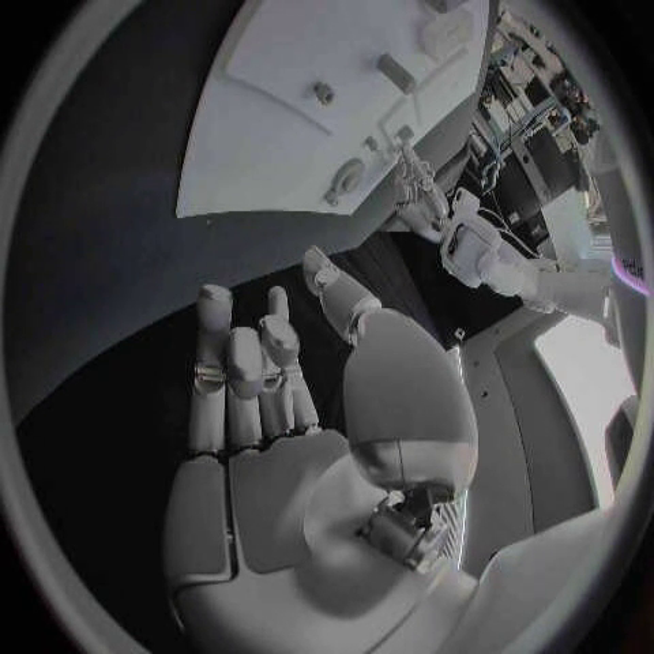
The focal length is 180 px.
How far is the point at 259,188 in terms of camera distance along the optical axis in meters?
0.179

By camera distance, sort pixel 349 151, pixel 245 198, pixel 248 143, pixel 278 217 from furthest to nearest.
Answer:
pixel 278 217 > pixel 349 151 > pixel 245 198 > pixel 248 143

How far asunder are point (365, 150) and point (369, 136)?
0.088 feet

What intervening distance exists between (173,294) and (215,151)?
0.601 feet

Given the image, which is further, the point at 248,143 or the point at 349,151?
the point at 349,151

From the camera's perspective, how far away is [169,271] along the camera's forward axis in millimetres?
175

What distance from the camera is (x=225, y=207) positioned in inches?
6.61

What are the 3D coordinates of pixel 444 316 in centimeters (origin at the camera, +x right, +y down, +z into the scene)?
(253.2, -15.4, 329.8)

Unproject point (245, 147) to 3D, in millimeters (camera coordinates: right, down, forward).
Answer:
(-66, -124, 123)

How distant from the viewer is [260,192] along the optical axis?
0.187m

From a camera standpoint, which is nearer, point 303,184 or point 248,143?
point 248,143

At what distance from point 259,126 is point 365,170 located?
242 millimetres

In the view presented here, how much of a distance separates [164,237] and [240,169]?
0.094m

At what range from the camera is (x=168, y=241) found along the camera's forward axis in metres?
0.144

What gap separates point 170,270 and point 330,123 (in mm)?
226

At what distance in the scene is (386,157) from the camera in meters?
0.284

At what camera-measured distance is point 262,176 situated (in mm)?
166

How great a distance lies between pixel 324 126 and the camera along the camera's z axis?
14.6 cm

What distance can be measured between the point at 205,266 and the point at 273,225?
0.116 metres

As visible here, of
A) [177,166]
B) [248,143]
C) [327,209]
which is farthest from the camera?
[327,209]

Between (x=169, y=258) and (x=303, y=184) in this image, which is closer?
(x=169, y=258)

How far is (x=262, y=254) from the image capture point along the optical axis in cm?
32.2

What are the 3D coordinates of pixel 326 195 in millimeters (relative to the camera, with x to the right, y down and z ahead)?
(8, -179, 286)
